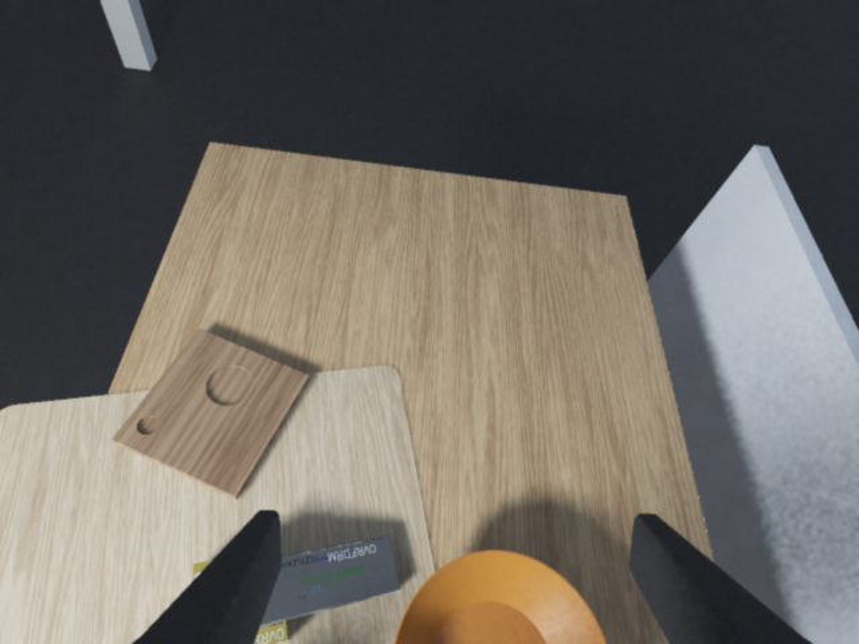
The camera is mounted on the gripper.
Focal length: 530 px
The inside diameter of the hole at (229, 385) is 1.7 inches.
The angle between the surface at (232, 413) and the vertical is 90 degrees.
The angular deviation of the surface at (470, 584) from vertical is 42 degrees.
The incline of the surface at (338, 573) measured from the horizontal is 15 degrees.
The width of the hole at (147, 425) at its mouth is 0.7 inches.
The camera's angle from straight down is 34 degrees.
